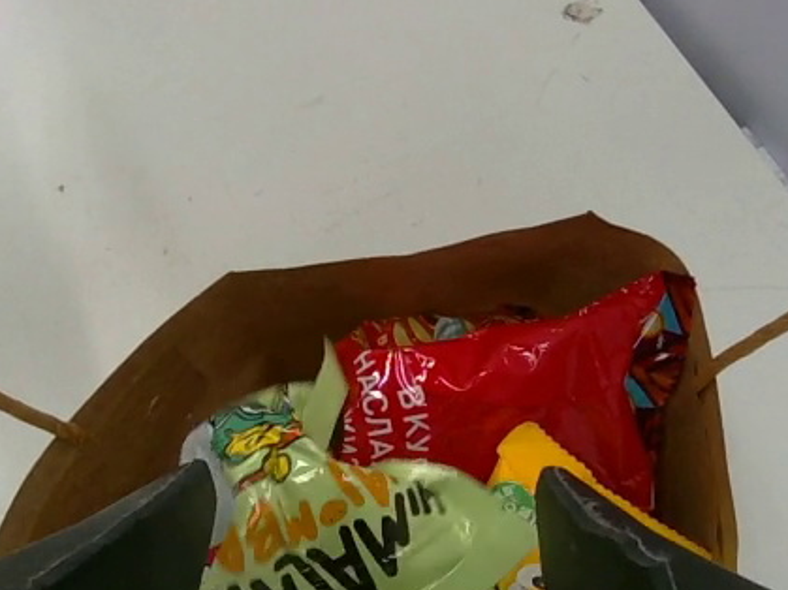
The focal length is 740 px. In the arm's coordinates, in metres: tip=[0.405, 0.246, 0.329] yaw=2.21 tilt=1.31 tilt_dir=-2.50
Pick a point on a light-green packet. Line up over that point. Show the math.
Light-green packet: at (339, 558)
Going straight down, the gripper lands at: (378, 511)
Offset right in the picture ~ -0.009 m
Offset up in the picture ~ -0.010 m
Picture right, in the arm's axes = (cos(yaw), sin(yaw)) = (cos(2.21), sin(2.21)) = (-0.597, 0.803)
Picture up, in the arm's axes = (-sin(yaw), cos(yaw)) = (-0.803, -0.597)
Move = offset right * picture right + offset up * picture up = -0.009 * (-0.597, 0.803) + (-0.010) * (-0.803, -0.597) = (0.013, -0.001) m
Target = tip + move = (0.405, 0.246) + (0.013, -0.001) = (0.418, 0.245) m
Distance to move = sqrt(0.013**2 + (-0.001)**2) = 0.013 m
Lined up before moving (within 0.02 m)? 0.013 < 0.02, so yes
